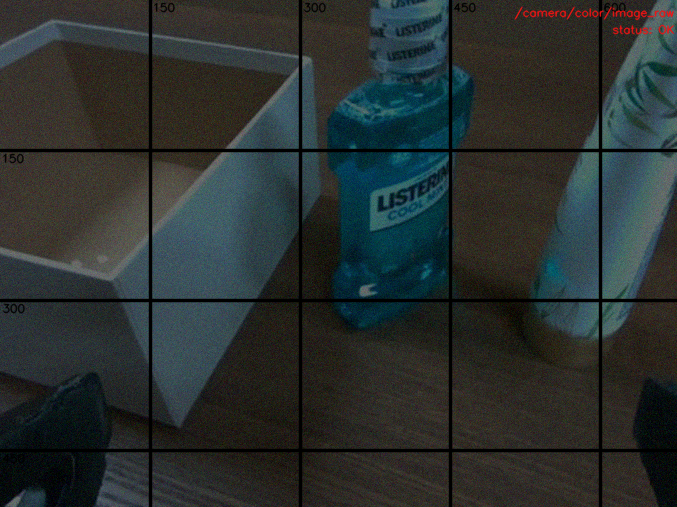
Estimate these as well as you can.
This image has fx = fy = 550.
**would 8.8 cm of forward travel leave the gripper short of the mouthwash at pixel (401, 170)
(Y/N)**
Y

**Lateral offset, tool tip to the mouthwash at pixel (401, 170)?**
Right by 0.5 cm

